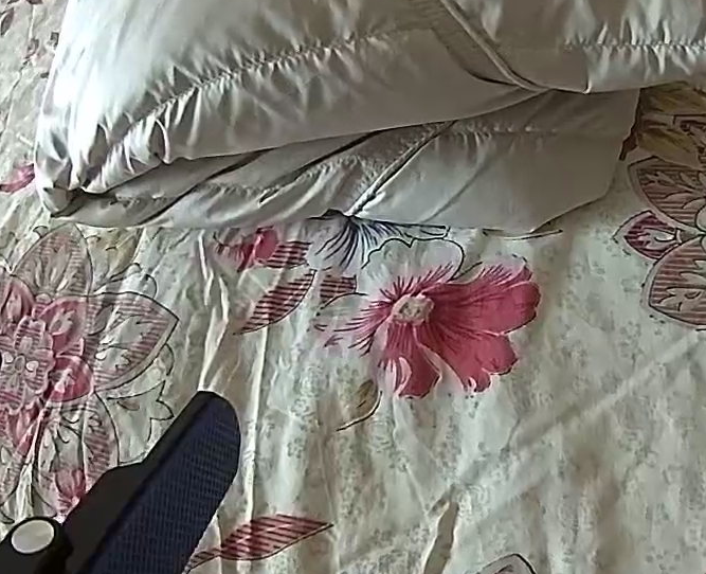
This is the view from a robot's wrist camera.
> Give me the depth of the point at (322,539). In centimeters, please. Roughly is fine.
22 cm
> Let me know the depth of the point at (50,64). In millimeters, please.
419 mm
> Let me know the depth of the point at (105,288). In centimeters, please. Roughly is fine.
31 cm
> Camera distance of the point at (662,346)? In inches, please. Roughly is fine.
8 in
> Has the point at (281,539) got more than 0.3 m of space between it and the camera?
no
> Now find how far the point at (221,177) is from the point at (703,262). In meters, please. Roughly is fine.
0.19 m
